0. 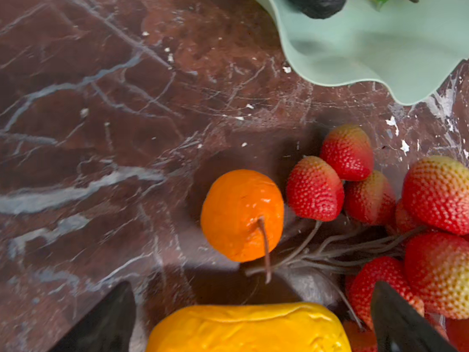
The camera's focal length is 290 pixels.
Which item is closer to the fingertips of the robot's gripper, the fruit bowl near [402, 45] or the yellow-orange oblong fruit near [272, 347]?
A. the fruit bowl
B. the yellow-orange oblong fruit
B. the yellow-orange oblong fruit
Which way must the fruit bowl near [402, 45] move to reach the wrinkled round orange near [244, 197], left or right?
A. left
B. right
A. left
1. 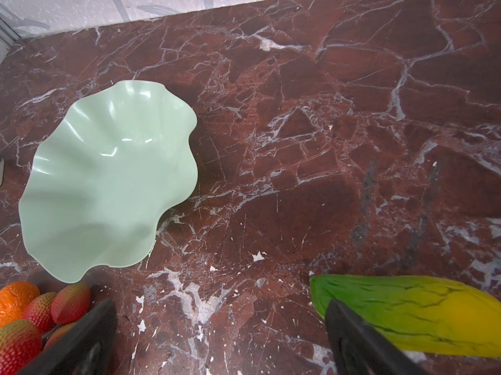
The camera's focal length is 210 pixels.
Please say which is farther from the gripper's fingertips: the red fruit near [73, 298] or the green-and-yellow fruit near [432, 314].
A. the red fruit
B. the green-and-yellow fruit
A. the red fruit
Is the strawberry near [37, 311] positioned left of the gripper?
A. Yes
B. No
A. Yes
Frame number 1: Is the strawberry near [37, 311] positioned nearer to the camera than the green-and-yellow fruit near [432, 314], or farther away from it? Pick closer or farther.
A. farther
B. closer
A. farther
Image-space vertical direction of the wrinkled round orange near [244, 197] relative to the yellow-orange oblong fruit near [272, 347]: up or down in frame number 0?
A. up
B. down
A. up
